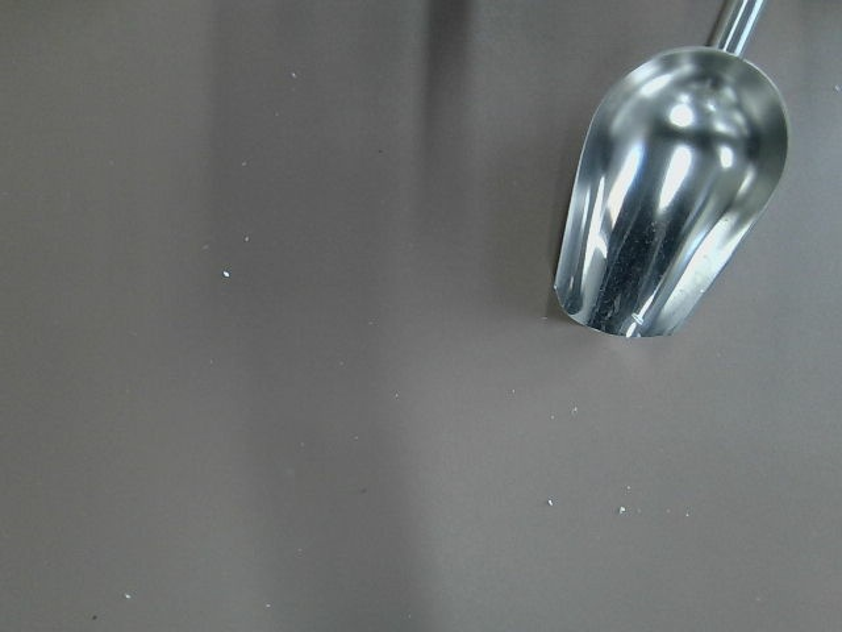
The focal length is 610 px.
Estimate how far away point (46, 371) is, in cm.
35.4
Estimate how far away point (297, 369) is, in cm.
34.9
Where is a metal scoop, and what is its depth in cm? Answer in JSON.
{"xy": [682, 161], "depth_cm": 30.6}
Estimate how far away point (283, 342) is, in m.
0.349
